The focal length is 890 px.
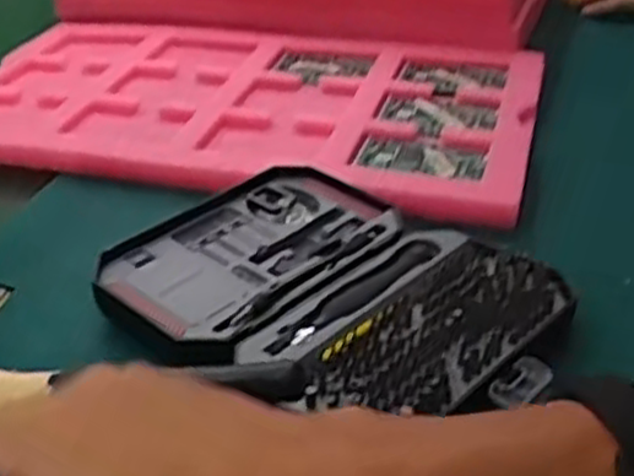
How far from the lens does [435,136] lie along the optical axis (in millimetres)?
677

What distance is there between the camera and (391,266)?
501 mm

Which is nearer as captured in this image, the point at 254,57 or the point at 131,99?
the point at 131,99

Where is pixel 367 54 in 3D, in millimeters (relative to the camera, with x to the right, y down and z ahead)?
(44, -164, 812)

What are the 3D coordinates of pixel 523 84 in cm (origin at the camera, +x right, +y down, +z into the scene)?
(16.4, -12.3, 73.9)

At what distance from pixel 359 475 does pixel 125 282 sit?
253 mm

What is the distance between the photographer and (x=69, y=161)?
2.082 feet

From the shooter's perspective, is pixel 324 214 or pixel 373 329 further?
pixel 324 214

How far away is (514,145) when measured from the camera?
2.177 feet

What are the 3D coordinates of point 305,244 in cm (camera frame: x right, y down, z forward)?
(-0.7, 0.4, 53.3)

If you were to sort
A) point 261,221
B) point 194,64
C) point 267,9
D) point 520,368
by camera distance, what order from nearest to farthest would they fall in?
point 520,368
point 261,221
point 194,64
point 267,9

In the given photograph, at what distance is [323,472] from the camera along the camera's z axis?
0.26 meters

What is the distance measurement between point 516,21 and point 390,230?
0.35 meters

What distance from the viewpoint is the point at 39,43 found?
839 mm

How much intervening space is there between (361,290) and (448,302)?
46mm

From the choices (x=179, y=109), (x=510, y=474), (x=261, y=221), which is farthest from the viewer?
(x=179, y=109)

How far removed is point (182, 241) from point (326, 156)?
145 millimetres

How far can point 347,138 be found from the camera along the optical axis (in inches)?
26.10

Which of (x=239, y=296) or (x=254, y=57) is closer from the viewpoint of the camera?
(x=239, y=296)

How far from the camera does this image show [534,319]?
467mm

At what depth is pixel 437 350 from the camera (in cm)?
44.5

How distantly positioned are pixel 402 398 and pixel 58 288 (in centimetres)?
22.9

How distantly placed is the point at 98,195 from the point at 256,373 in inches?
11.88
